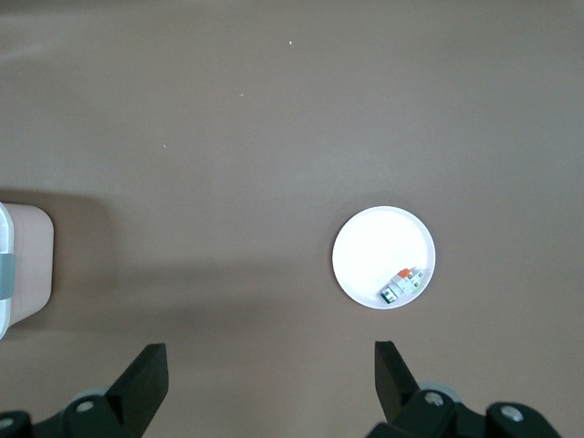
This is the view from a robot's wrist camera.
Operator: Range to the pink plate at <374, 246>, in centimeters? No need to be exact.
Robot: 64 cm
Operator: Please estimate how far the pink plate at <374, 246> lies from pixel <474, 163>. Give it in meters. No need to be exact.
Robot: 0.24 m
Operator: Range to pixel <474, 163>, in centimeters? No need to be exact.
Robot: 64 cm
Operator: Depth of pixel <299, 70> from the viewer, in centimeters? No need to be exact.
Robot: 64 cm
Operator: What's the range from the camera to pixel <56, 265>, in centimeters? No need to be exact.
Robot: 65 cm
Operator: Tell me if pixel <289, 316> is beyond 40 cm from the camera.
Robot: yep
